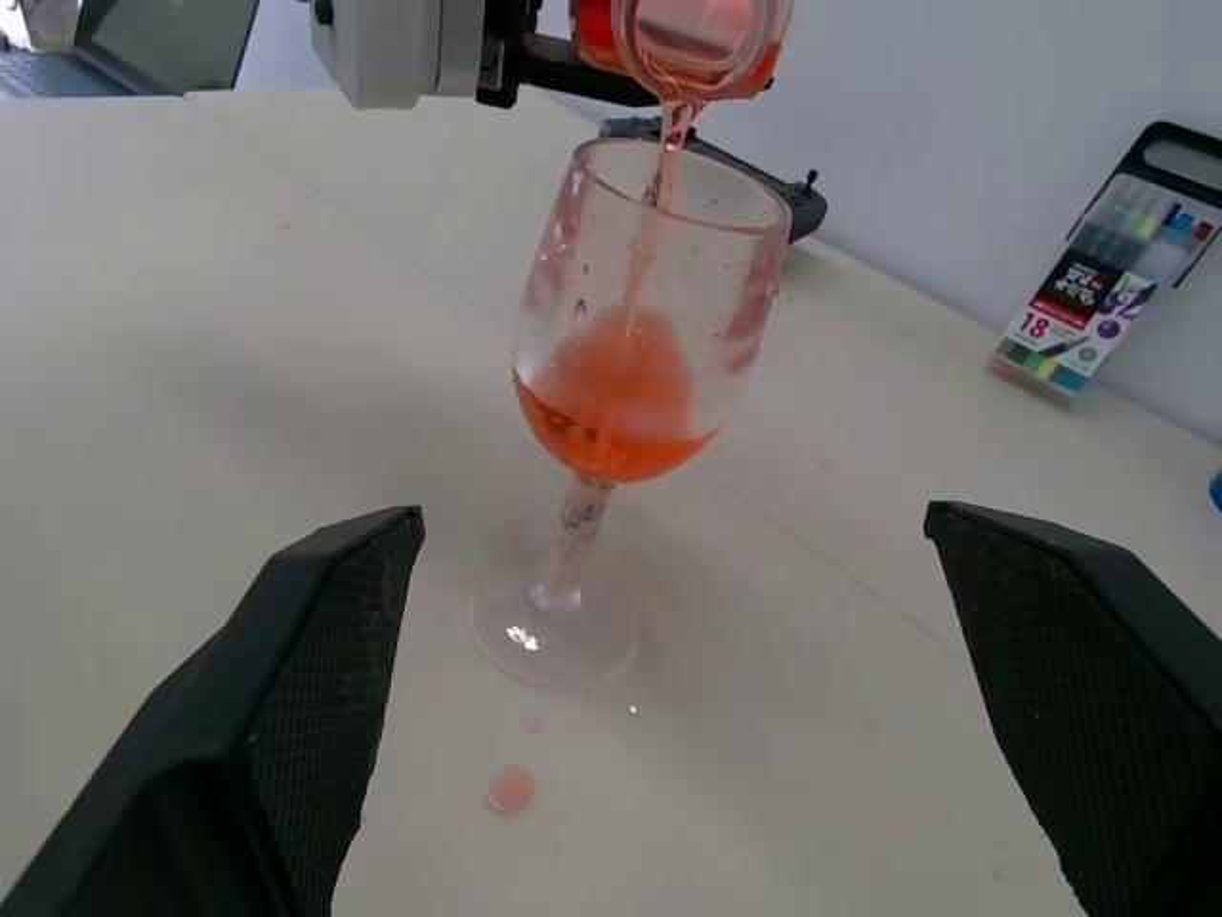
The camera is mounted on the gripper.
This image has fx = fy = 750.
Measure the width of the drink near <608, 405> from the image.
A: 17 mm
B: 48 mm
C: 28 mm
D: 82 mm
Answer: B: 48 mm
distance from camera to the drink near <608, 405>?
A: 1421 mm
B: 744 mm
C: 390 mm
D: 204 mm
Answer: D: 204 mm
